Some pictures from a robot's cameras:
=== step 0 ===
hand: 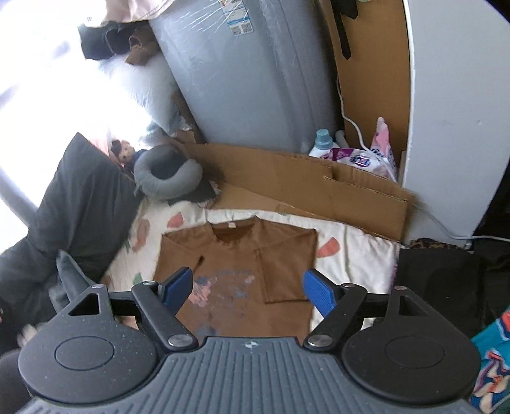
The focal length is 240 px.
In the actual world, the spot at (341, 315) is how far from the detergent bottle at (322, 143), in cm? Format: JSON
{"result_cm": 68.1}
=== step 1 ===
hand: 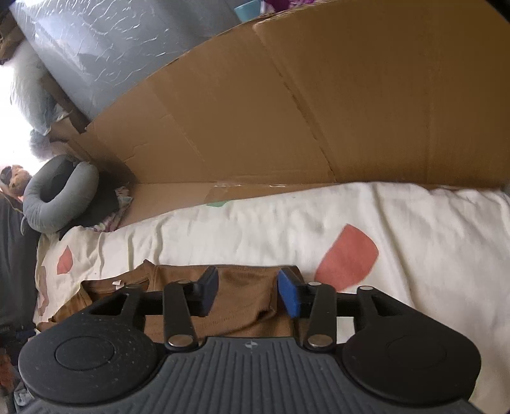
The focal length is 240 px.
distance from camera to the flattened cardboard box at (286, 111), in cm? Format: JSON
{"result_cm": 22.4}
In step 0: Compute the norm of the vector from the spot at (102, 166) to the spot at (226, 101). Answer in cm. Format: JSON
{"result_cm": 58.2}
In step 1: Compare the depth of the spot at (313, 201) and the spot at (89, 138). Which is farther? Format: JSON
{"result": "spot at (89, 138)"}
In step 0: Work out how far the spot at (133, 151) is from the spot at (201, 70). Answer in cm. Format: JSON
{"result_cm": 53.1}
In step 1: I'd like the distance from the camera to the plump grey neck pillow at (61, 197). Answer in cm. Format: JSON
{"result_cm": 44.7}
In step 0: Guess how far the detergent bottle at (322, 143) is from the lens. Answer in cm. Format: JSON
{"result_cm": 67.6}
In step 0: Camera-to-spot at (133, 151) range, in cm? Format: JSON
{"result_cm": 95.8}
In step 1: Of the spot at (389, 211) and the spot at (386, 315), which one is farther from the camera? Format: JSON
{"result": "spot at (389, 211)"}
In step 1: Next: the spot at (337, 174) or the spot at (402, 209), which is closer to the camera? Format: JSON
{"result": "spot at (402, 209)"}
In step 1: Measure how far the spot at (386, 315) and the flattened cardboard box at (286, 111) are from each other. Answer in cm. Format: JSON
{"result_cm": 20.9}
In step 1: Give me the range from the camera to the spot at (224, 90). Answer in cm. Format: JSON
{"result_cm": 24.3}
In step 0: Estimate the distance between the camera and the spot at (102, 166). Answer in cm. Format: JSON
{"result_cm": 82.6}
